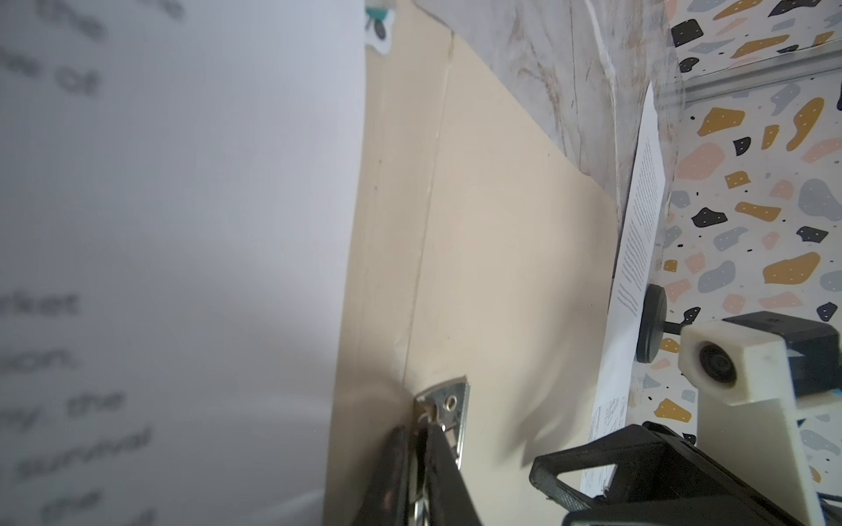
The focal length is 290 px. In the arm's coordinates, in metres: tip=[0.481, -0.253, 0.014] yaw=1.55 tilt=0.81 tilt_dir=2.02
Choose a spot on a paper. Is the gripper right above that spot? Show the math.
Paper: at (182, 114)
Where the gripper would land: (413, 445)
Error right in the image ≈ -0.052 m
Error up in the image ≈ 0.081 m
Image right, in the arm's axes = (cos(yaw), sin(yaw)) = (cos(1.55), sin(1.55)) = (0.021, 1.000)
Image up, in the arm's axes = (-sin(yaw), cos(yaw)) = (-1.000, 0.021)
Move = error right × image right + error up × image up = -0.052 × (0.021, 1.000) + 0.081 × (-1.000, 0.021) = (-0.082, -0.050) m
New position = tip + move = (0.481, -0.253) + (-0.082, -0.050) = (0.399, -0.303) m
Length of the move = √((-0.082)² + (-0.050)²) = 0.096 m
Lined up (within 0.02 m)? 0.096 ≥ 0.02, so no
